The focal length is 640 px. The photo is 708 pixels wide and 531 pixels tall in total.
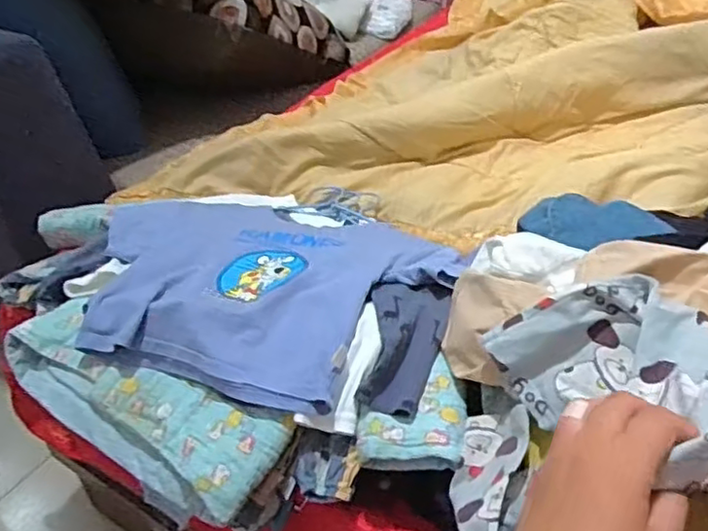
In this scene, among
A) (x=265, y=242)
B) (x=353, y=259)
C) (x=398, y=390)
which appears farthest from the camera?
(x=265, y=242)

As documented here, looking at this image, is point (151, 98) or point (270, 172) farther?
point (151, 98)

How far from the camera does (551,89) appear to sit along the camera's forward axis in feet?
3.688

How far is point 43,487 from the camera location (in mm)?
1220

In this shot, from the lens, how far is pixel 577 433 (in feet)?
1.216

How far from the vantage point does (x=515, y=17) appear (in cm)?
147.0

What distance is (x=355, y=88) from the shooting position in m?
1.380

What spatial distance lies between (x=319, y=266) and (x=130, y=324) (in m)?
0.213

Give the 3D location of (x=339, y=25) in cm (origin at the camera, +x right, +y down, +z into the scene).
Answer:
(-4.0, -67.6, 181.3)

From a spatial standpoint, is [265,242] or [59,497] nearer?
[265,242]

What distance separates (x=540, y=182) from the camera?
40.13 inches

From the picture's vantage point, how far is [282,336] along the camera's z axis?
64.5 centimetres

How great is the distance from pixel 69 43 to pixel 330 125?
596 mm

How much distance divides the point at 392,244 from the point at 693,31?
0.905 m

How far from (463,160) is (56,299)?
2.266ft

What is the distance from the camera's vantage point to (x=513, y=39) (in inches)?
54.78

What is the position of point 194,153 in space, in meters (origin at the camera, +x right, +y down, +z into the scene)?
(-0.277, -0.196, 1.121)

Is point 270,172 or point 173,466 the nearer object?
point 173,466

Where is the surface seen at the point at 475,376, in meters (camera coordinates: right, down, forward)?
(0.107, 0.098, 0.567)

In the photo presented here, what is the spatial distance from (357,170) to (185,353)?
0.520 meters

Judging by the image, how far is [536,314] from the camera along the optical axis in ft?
1.683

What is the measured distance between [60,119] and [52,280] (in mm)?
611

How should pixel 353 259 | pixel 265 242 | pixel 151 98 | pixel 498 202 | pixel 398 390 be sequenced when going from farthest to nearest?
pixel 151 98 > pixel 498 202 > pixel 265 242 > pixel 353 259 > pixel 398 390
